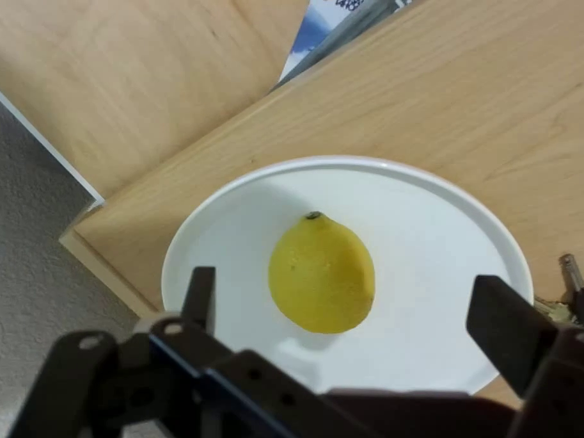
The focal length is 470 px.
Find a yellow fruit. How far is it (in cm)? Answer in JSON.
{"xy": [320, 274], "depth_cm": 28.3}
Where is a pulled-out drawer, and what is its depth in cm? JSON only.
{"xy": [141, 82], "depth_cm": 32.6}
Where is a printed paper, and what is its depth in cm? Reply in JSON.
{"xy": [316, 32], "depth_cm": 28.6}
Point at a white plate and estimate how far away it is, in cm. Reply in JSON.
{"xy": [448, 249], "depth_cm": 30.9}
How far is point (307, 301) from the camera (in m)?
0.29
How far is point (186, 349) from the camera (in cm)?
10.7
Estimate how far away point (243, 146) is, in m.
0.30
